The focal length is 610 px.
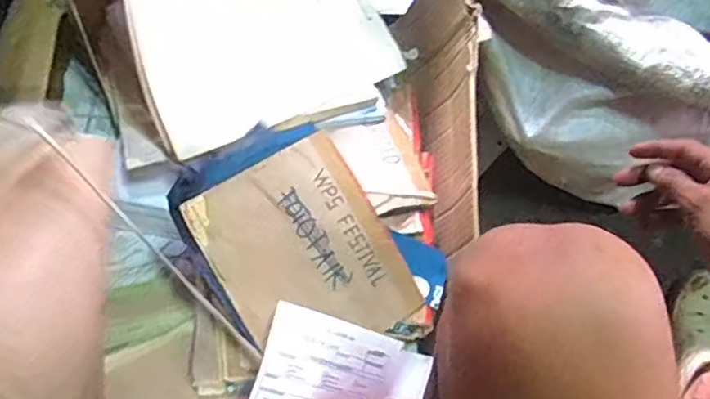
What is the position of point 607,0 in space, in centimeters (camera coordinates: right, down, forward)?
(28.1, -22.2, 68.2)

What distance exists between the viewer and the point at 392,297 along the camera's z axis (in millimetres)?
632

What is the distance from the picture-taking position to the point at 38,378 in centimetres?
39.6

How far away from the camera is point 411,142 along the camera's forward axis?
73.6 cm

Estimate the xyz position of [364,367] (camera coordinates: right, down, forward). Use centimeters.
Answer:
(0.9, 16.2, 59.0)

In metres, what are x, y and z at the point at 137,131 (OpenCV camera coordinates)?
(-0.246, -0.077, 0.691)

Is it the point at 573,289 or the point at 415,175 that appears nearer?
the point at 573,289

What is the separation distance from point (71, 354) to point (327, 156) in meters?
0.30

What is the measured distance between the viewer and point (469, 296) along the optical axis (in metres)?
0.31

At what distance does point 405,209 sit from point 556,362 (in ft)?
1.30

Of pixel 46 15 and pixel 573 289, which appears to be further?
pixel 46 15

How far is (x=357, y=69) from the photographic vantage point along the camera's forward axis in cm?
75.9

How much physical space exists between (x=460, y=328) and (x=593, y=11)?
0.47 m

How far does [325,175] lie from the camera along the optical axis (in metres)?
0.62

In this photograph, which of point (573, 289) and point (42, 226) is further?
point (42, 226)

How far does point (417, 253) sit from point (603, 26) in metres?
0.31

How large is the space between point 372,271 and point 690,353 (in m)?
0.38

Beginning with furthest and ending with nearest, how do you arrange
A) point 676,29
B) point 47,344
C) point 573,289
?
1. point 676,29
2. point 47,344
3. point 573,289

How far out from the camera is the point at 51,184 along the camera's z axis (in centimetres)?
43.2

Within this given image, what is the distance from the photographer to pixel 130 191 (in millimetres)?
692

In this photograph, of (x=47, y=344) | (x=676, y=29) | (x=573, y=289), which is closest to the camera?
(x=573, y=289)

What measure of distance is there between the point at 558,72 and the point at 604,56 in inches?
2.11

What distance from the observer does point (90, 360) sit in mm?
444
